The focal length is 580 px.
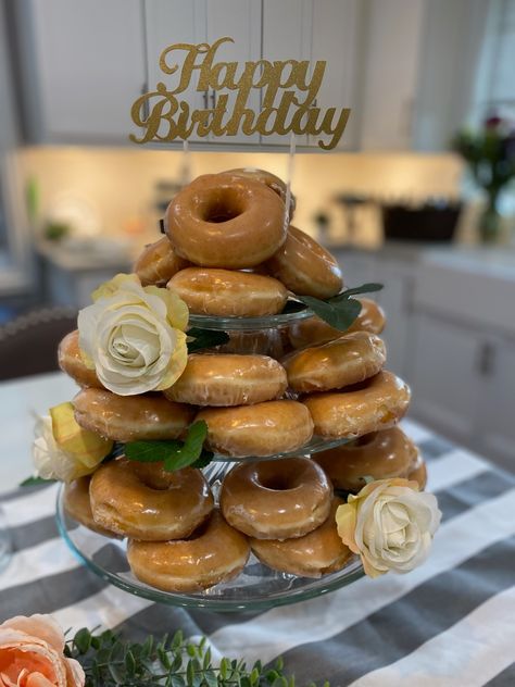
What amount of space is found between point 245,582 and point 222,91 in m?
0.46

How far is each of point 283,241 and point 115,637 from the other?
0.41 metres

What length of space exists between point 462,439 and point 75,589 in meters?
1.80

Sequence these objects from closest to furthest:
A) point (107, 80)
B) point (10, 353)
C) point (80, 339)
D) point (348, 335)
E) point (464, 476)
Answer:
point (80, 339) < point (348, 335) < point (464, 476) < point (10, 353) < point (107, 80)

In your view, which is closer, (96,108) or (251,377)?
(251,377)

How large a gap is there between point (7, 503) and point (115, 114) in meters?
1.67

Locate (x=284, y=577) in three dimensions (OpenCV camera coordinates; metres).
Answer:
(0.03, 0.23, 0.58)

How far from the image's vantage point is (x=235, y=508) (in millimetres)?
548

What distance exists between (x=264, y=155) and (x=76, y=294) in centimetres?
157

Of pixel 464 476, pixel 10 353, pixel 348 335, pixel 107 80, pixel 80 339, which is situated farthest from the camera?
pixel 107 80

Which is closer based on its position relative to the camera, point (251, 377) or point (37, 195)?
point (251, 377)

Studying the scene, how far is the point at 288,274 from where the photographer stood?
0.57 meters

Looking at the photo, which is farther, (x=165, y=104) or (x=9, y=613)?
(x=9, y=613)

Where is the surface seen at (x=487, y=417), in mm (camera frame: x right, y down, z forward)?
(818, 265, 2074)

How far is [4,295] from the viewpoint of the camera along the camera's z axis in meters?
2.35

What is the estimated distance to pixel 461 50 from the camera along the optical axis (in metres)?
2.44

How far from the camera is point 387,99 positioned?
2348 millimetres

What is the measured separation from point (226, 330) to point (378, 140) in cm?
208

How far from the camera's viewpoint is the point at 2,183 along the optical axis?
226 centimetres

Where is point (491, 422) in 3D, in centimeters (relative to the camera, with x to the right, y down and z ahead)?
(83, 28, 206)

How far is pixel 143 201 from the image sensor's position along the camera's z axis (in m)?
2.62

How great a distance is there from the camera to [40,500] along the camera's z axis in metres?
0.87

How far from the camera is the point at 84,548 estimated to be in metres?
0.63
